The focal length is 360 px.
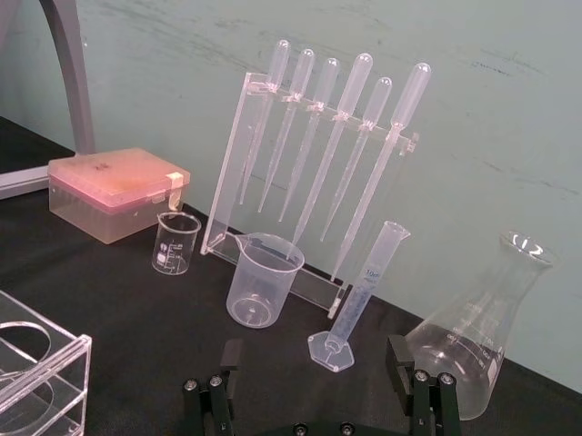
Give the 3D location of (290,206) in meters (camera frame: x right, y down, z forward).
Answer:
(-0.008, -0.033, 0.686)

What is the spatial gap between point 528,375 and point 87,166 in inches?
20.00

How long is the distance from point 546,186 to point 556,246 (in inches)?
3.92

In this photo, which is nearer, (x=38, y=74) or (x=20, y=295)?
(x=20, y=295)

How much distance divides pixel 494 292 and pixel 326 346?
14.1 centimetres

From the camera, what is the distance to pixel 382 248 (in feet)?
0.842

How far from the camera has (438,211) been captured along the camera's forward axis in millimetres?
607

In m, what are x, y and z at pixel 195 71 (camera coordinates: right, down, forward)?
(-0.187, -0.289, 0.675)

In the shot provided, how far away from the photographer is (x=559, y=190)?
0.535 metres

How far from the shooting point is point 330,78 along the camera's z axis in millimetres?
310

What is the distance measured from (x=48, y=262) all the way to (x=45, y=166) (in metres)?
0.159

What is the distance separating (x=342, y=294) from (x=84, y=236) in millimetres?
262

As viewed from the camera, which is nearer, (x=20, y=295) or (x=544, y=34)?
(x=20, y=295)

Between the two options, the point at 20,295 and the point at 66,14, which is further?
the point at 66,14

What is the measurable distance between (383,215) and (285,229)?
19.1cm

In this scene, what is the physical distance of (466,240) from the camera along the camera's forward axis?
1.988ft

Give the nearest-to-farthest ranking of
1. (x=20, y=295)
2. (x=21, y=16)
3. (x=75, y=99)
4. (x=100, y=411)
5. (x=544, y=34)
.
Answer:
1. (x=100, y=411)
2. (x=20, y=295)
3. (x=75, y=99)
4. (x=544, y=34)
5. (x=21, y=16)

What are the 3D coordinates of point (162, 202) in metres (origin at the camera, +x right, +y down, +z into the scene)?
(-0.143, -0.024, 0.387)

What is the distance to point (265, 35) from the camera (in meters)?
0.612

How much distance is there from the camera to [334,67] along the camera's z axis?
0.303 metres

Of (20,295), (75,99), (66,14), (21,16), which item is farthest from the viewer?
(21,16)

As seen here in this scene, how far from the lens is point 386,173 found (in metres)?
0.608

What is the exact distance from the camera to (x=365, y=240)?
66.6 centimetres
